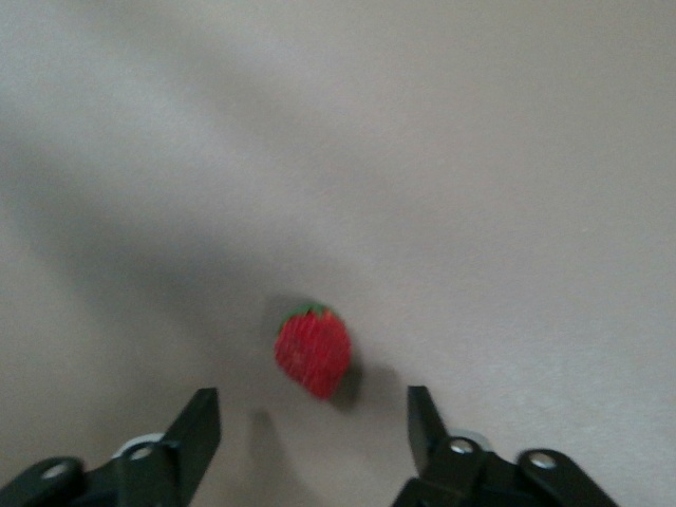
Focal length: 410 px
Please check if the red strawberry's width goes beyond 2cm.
yes

